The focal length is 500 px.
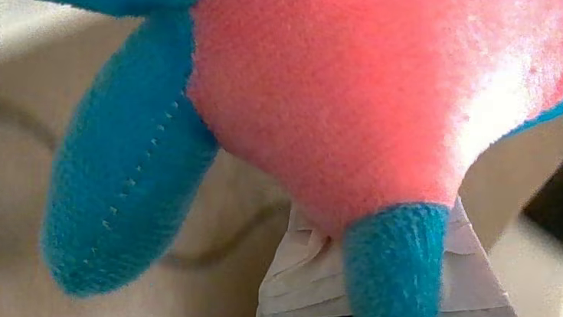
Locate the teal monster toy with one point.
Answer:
(383, 44)

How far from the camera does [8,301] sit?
0.618 meters

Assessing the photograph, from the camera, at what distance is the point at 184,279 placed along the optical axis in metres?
0.743

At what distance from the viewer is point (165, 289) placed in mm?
725

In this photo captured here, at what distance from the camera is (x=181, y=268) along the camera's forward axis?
2.423ft

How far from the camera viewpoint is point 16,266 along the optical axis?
0.623 m

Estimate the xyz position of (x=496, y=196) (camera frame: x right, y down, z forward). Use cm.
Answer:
(50.4, 8.8, 112.9)

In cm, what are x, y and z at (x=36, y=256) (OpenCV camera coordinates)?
(-30.2, 12.1, 63.6)

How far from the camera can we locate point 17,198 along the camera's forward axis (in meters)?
0.622

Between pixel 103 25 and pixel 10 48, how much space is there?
4.12 inches

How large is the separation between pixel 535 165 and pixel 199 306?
0.906 metres

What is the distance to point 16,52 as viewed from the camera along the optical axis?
0.566 metres

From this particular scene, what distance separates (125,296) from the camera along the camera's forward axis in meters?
0.693
